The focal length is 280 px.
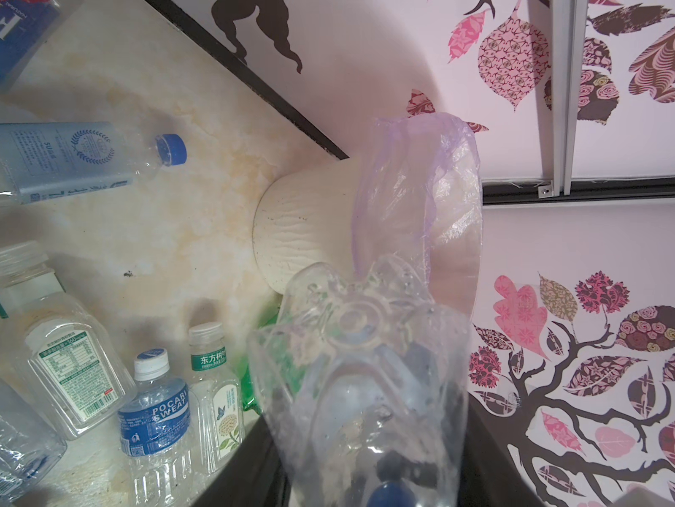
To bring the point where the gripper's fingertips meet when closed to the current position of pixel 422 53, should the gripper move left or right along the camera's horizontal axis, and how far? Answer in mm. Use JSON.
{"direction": "right", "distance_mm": 117}

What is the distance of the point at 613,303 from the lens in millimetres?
526

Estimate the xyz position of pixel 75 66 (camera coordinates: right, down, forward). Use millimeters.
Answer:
(-261, -176, 303)

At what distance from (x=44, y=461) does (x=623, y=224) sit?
91.9 cm

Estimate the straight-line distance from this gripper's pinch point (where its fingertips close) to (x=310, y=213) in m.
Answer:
0.301

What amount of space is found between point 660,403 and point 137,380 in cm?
81.1

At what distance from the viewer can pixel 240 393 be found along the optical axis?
0.403 m

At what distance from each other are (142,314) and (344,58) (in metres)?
0.431

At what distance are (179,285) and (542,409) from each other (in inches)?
27.93

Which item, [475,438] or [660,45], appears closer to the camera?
[475,438]

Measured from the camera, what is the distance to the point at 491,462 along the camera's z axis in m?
0.064

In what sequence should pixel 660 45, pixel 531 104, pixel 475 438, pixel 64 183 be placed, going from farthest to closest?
1. pixel 531 104
2. pixel 660 45
3. pixel 64 183
4. pixel 475 438

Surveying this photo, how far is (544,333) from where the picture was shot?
23.15 inches

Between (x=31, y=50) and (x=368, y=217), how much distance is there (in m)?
0.339

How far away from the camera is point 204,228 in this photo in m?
0.411

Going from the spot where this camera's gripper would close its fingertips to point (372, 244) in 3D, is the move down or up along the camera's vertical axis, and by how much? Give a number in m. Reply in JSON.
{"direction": "up", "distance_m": 0.056}

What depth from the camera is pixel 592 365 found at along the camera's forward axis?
1.736 ft

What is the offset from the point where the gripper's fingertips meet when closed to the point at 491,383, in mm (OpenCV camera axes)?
(350, 233, 538)

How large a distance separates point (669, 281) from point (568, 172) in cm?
27.3

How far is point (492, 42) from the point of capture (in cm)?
34.8

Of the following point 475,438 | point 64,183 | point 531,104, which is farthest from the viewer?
point 531,104

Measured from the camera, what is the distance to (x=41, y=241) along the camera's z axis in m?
0.295

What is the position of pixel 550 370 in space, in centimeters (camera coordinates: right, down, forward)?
(45.5, 23.3, 57.0)

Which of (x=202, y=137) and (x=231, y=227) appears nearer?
(x=202, y=137)

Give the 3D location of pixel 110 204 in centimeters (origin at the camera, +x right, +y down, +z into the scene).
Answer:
(-24.5, -5.1, 33.2)

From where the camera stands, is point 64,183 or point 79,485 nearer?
point 64,183

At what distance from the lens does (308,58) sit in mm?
444
